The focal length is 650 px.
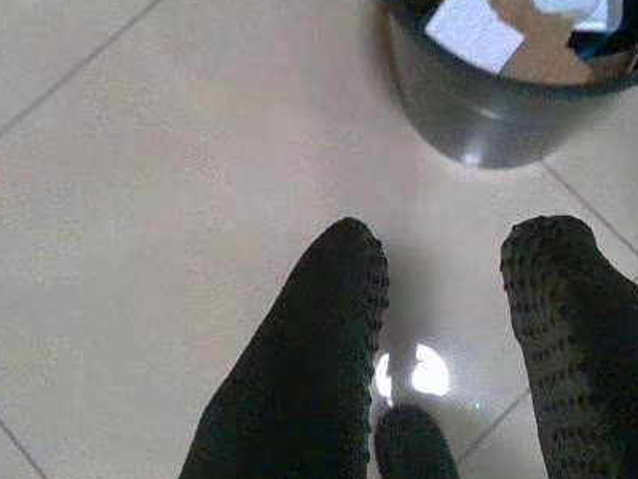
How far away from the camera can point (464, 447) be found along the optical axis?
0.616 meters

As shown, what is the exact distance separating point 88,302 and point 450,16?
44.6cm

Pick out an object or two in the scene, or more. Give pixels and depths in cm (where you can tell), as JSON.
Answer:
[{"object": "bin", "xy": [517, 112]}, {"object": "brown cardboard scrap", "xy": [551, 47], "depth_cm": 52.1}]

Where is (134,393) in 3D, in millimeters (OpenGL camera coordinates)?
(-176, -149, -657)

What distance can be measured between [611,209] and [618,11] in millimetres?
202

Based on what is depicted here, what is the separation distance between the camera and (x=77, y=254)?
2.256 ft

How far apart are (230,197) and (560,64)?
34.4 centimetres

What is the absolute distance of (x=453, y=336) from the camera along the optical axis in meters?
0.629

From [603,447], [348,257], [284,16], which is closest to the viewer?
[603,447]

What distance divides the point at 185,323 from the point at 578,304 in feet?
1.999

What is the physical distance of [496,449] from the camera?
0.614 meters

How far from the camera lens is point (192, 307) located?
0.657 meters

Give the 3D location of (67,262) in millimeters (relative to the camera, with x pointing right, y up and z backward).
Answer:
(-252, -23, -688)

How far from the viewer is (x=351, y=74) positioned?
2.211 ft

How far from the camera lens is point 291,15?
69.2 centimetres

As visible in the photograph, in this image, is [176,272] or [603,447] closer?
[603,447]

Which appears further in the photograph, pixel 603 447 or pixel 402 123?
pixel 402 123

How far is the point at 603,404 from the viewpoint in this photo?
0.204 feet
